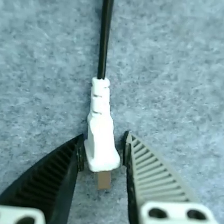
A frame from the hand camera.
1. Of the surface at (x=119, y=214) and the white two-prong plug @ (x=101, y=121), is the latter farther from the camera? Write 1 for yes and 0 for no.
0
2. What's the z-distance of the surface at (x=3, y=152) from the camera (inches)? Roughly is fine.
4 inches
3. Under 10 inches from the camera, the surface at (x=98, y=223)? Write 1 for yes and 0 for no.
1
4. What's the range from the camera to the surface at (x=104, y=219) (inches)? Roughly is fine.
6 inches
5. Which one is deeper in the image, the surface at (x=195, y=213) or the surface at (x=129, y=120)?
The surface at (x=129, y=120)
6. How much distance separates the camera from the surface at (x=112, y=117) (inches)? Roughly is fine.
4 inches
